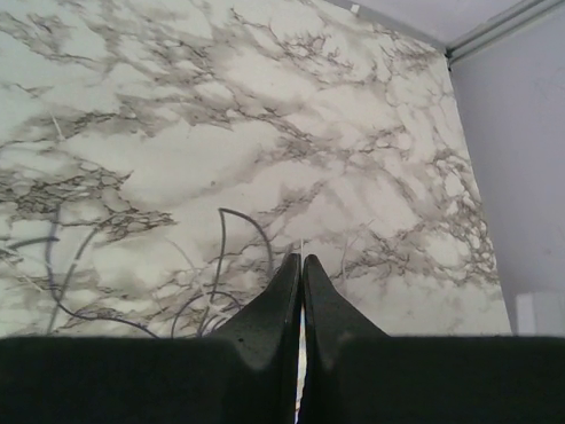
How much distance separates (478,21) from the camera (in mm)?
801

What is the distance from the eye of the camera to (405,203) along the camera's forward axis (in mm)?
621

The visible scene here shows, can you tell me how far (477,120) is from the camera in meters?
0.840

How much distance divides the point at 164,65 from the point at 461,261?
0.500 metres

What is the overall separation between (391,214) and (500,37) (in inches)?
18.45

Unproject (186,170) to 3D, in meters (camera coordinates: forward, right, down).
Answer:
(0.425, -0.089, -0.039)

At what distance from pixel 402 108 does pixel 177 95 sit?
1.234 feet

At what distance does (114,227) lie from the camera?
0.372m

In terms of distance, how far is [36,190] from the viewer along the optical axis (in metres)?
0.344

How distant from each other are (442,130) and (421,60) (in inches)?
5.03

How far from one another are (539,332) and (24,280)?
33.2 centimetres

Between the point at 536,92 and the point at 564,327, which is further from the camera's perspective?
the point at 536,92

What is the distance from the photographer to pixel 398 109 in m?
0.670

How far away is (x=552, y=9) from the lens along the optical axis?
2.408 ft

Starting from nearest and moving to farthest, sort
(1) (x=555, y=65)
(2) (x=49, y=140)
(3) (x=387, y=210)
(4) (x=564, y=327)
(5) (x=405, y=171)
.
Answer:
(4) (x=564, y=327), (2) (x=49, y=140), (3) (x=387, y=210), (5) (x=405, y=171), (1) (x=555, y=65)

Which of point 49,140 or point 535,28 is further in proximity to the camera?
point 535,28

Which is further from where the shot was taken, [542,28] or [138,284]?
[542,28]

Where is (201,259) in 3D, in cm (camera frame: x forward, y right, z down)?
(41.2, -7.3, 4.3)

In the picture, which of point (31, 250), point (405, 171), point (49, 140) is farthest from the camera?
point (405, 171)

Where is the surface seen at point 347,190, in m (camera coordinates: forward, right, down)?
(0.554, 0.081, -0.026)

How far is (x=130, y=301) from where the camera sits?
1.197 ft

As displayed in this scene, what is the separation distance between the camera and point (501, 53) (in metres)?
0.807

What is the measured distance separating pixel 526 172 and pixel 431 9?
13.04 inches
